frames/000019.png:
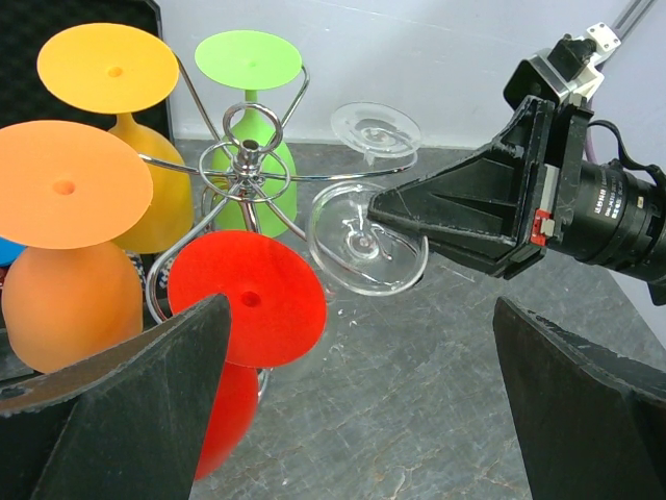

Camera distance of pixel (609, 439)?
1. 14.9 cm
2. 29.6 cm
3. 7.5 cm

3. 7.5 cm

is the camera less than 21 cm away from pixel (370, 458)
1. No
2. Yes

1. No

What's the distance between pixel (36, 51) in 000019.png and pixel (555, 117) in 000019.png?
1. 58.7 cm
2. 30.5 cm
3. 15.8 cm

1. 58.7 cm

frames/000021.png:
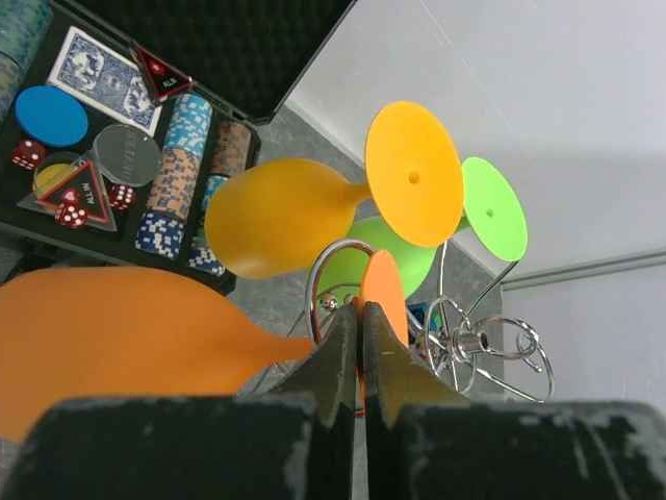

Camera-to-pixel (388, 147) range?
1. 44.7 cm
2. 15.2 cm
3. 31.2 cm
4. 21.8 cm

4. 21.8 cm

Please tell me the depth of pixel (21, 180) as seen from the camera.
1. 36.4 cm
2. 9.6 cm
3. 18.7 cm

1. 36.4 cm

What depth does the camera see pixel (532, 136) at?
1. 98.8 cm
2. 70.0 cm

2. 70.0 cm

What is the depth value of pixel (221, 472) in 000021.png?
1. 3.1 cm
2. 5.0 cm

1. 3.1 cm

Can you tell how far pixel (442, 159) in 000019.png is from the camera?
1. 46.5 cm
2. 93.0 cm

2. 93.0 cm

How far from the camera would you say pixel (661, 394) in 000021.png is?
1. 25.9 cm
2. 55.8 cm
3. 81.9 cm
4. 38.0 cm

3. 81.9 cm

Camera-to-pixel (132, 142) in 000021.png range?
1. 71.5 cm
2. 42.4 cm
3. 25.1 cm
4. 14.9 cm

2. 42.4 cm

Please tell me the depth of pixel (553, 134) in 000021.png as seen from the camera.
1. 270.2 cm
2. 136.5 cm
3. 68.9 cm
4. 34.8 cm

3. 68.9 cm

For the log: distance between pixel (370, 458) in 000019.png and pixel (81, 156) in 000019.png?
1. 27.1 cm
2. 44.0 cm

2. 44.0 cm

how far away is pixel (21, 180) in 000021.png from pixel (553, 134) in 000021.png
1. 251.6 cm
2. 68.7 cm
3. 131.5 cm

2. 68.7 cm

